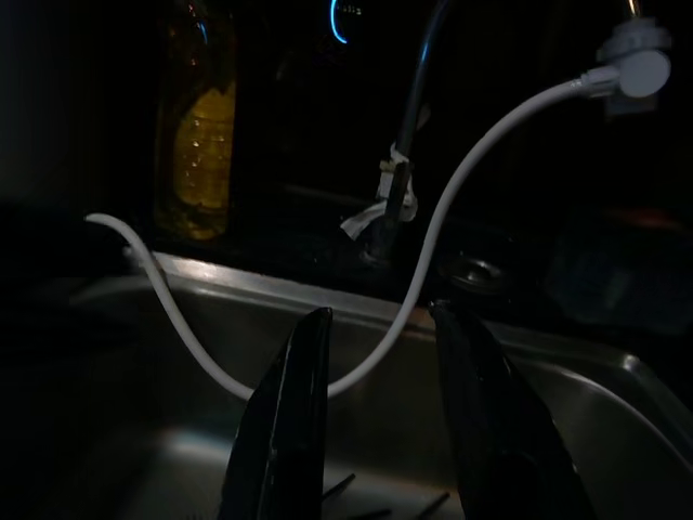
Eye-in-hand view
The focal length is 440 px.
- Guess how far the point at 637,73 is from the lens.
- 27.6 centimeters
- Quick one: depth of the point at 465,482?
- 7.4 centimeters
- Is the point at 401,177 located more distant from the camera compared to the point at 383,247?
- No
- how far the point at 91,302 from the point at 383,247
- 26.3 centimeters
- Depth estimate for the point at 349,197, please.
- 47.8 centimeters
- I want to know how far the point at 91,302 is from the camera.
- 36.7 centimeters
